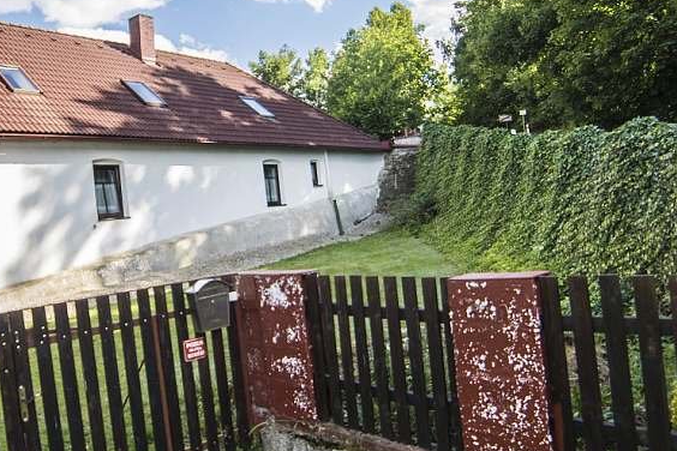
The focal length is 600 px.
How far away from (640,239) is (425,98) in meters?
28.4

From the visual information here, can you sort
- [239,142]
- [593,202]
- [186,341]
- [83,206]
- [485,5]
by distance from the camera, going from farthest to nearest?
[485,5] > [239,142] > [83,206] > [593,202] > [186,341]

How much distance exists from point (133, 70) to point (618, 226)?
1519cm

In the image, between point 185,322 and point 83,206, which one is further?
point 83,206

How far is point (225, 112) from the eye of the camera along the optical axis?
18254mm

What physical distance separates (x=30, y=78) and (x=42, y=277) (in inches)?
198

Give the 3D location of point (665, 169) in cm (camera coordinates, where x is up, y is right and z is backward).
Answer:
(48, 275, -537)

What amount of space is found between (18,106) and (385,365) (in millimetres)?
12150

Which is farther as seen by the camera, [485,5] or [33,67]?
[485,5]

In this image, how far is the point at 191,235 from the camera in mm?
15158

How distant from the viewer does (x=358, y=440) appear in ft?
12.6

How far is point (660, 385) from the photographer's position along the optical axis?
279cm

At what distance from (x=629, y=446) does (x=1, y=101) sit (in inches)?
535

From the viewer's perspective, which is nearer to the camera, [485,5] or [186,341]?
[186,341]

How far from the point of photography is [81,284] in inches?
491

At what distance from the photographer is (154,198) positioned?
14.8 m

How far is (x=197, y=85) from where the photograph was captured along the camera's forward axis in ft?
62.4

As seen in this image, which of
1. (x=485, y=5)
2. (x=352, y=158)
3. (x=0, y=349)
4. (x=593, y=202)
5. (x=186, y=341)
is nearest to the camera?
(x=0, y=349)

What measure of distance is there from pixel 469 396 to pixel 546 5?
17.2m

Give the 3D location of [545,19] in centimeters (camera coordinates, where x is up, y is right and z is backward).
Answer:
(610, 601, -1838)

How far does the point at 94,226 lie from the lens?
13.5 m

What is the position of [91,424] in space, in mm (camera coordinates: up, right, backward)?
(-1175, -1476, -3466)

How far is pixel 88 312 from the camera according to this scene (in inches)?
144
